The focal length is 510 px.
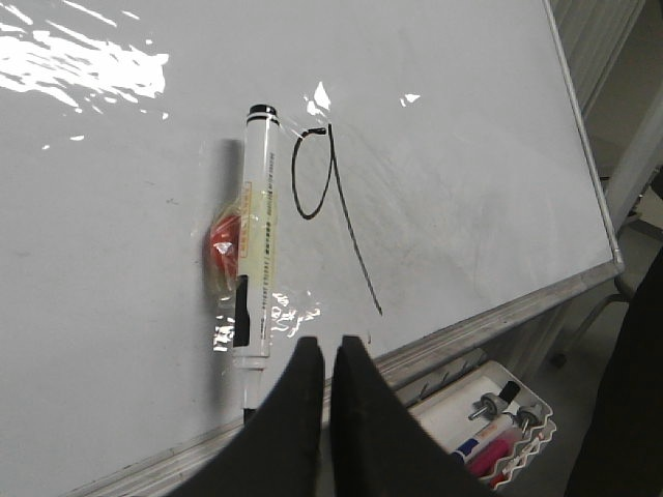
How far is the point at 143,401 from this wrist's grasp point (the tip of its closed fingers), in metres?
0.118

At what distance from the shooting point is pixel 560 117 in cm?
61.7

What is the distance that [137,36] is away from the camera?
0.231 m

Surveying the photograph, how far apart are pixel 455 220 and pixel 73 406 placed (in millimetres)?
289

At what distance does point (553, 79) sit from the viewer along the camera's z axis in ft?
2.060

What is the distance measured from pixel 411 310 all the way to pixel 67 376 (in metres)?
0.207

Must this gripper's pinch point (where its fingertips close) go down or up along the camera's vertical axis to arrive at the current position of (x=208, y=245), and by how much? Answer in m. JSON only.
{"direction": "up", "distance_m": 0.025}

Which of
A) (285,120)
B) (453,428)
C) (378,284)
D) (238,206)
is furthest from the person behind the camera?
(453,428)

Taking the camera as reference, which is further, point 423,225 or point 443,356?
point 423,225

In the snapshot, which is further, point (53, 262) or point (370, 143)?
point (370, 143)

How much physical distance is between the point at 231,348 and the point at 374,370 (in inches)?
5.93

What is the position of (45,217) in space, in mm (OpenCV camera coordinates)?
(-106, -4, 190)

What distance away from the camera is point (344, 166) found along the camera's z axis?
0.313 meters

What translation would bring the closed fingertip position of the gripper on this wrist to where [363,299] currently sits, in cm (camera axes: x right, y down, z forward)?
(1.9, 1.0, 18.6)

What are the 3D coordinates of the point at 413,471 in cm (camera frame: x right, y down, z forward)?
(1.1, 3.2, 6.7)

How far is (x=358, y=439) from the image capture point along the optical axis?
0.246ft

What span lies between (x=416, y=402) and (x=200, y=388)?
35.9cm

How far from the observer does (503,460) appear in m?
0.488

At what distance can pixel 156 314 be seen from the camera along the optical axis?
21.2 centimetres

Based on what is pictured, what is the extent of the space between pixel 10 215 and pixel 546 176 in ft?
1.645

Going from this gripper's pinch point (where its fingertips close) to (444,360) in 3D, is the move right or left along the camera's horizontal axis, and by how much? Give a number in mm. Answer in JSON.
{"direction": "right", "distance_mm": 73}

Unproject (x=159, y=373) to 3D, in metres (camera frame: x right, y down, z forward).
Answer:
(-0.070, 0.059, 0.208)

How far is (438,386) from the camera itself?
1.846 feet

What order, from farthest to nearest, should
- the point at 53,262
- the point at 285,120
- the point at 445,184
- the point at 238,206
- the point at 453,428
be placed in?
1. the point at 453,428
2. the point at 445,184
3. the point at 285,120
4. the point at 238,206
5. the point at 53,262

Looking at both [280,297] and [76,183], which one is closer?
[76,183]

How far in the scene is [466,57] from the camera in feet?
1.520

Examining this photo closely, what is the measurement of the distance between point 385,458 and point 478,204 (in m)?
0.377
